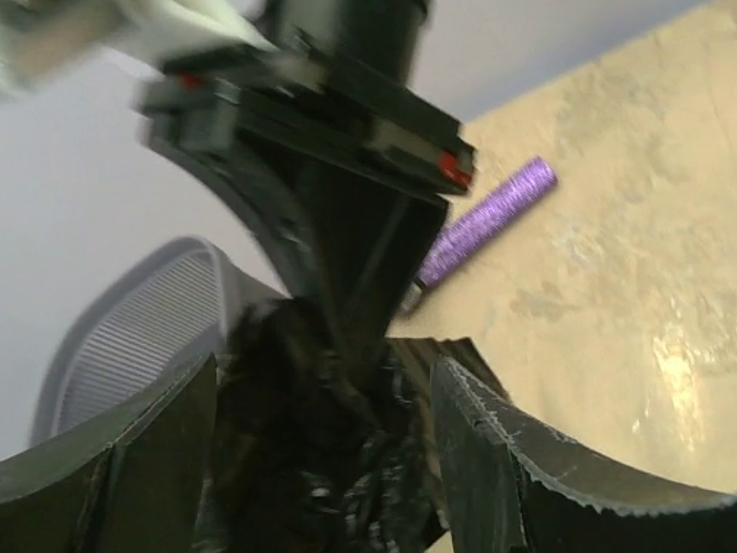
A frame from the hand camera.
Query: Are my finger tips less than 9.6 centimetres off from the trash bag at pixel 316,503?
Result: Yes
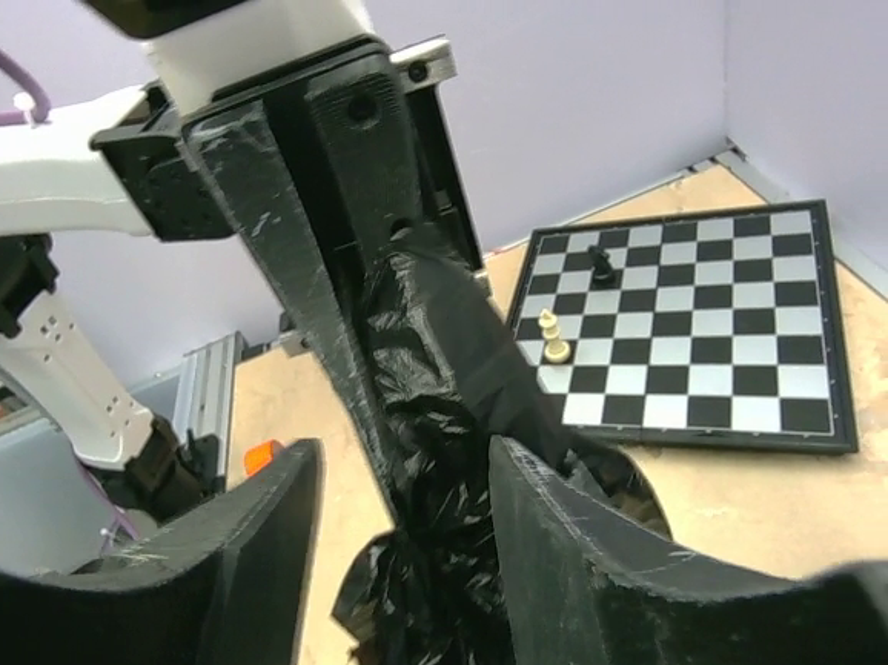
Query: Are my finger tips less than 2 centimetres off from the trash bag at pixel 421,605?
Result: No
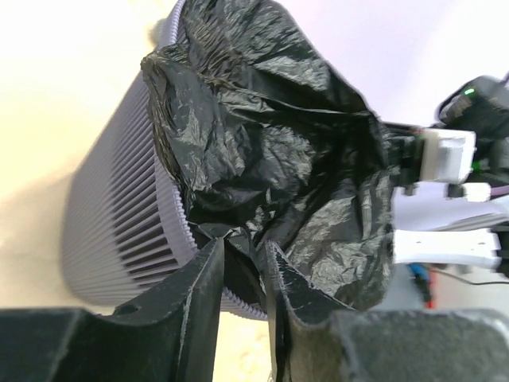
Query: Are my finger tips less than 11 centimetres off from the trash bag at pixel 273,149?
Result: Yes
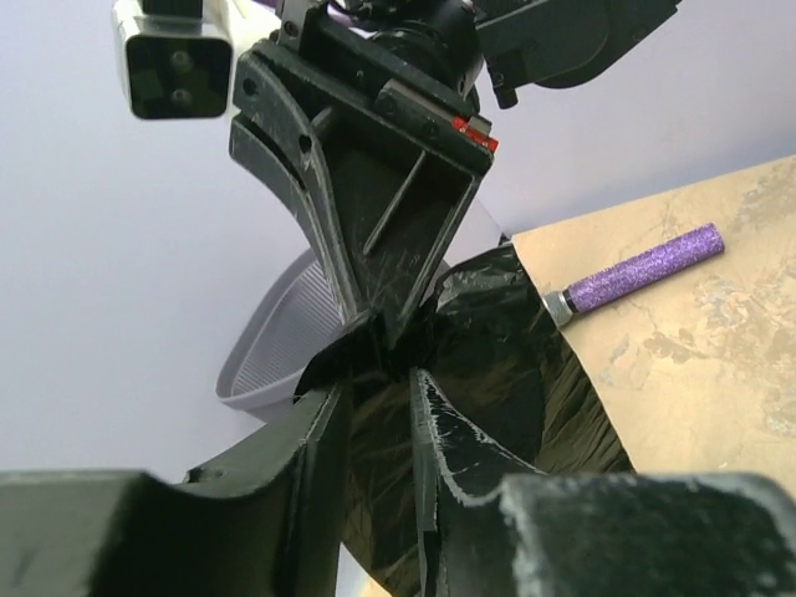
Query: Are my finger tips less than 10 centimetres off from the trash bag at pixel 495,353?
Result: Yes
